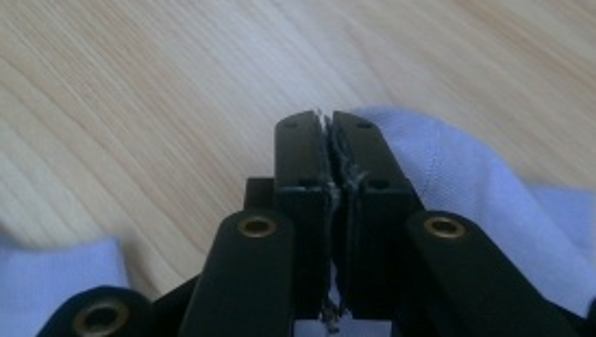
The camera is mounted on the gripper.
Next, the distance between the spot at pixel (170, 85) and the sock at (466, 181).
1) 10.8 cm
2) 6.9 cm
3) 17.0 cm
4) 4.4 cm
1

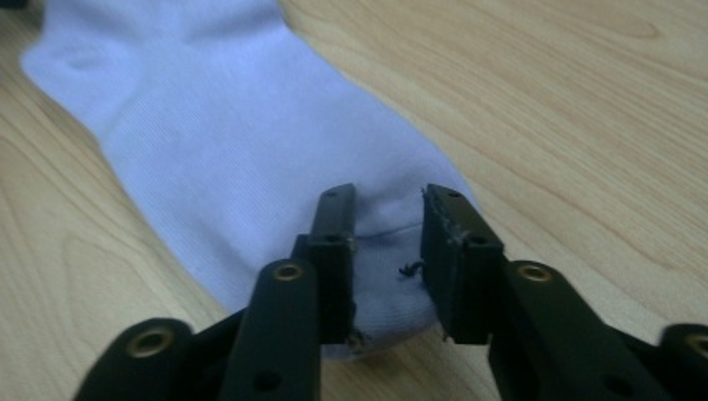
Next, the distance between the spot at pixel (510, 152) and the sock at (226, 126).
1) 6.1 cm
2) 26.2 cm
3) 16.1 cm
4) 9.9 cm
4

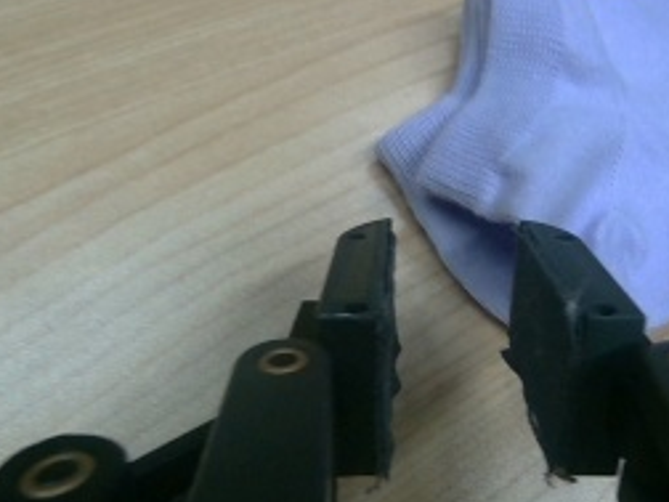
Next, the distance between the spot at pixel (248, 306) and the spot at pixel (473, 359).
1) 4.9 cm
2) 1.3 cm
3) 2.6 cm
1

